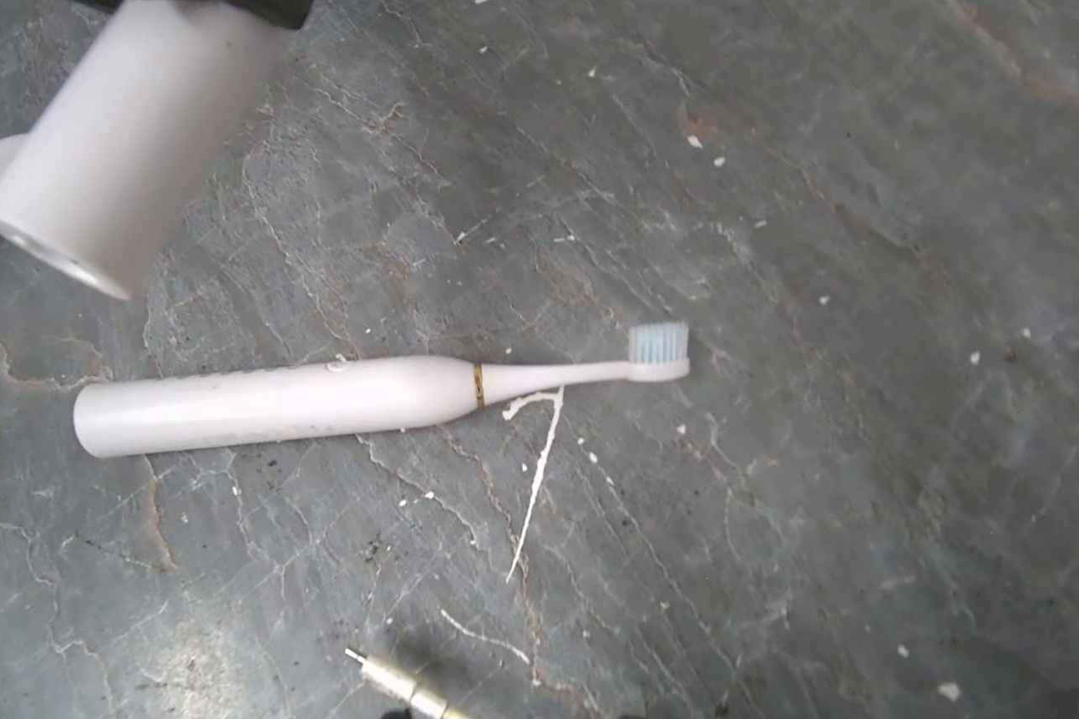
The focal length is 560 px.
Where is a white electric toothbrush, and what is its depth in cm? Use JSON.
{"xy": [341, 397], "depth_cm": 18.7}
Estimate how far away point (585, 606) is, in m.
0.186
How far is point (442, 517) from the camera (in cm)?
19.6
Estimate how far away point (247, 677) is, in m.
0.181
